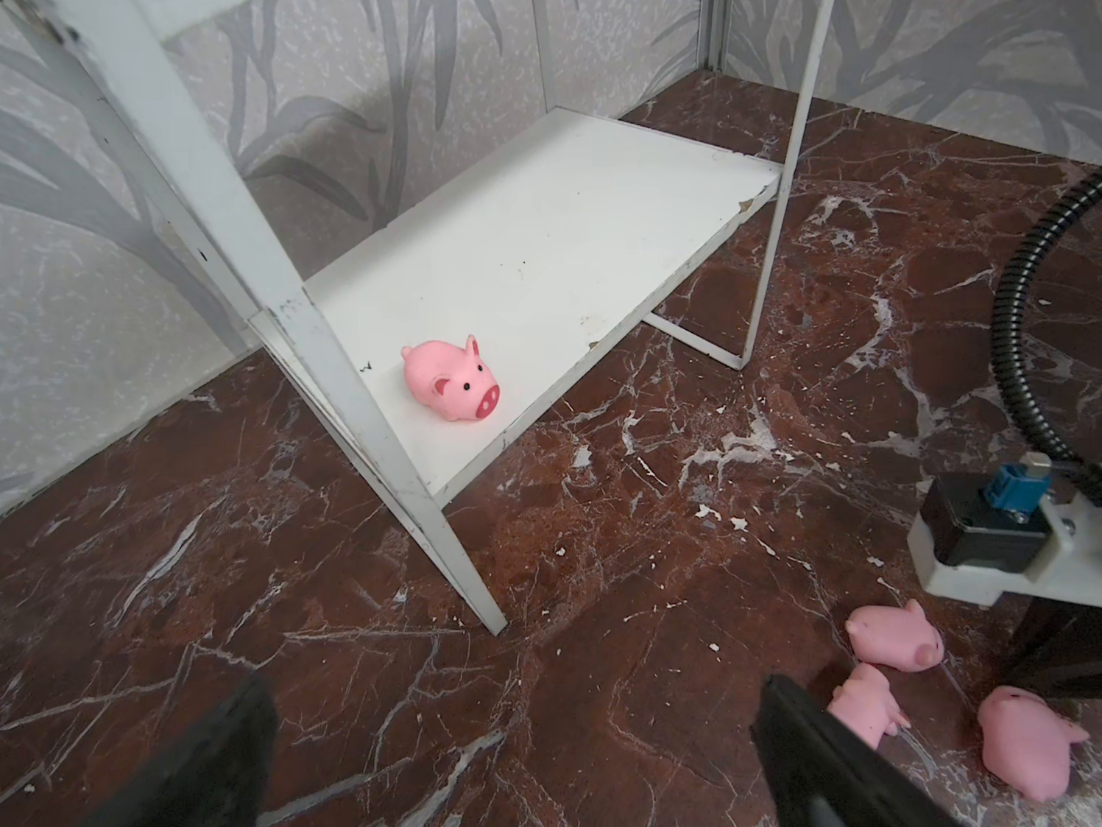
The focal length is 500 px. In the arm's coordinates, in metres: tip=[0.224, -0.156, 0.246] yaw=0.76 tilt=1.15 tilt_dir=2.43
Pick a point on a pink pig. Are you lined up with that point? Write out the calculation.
Pink pig: pixel (447, 373)
Spot straight below the gripper: (597, 801)
Error right in the image ≈ -0.040 m
Error up in the image ≈ 0.138 m
Image right, in the arm's axes = (cos(yaw), sin(yaw)) = (cos(0.76), sin(0.76)) = (0.725, 0.689)
Image up, in the arm's axes = (-sin(yaw), cos(yaw)) = (-0.689, 0.725)
Move = error right × image right + error up × image up = -0.040 × (0.725, 0.689) + 0.138 × (-0.689, 0.725) = (-0.124, 0.072) m
New position = tip + move = (0.224, -0.156) + (-0.124, 0.072) = (0.100, -0.084) m
Length of the move = √((-0.124)² + 0.072²) = 0.143 m
Lined up (within 0.02 m)? 0.143 ≥ 0.02, so no
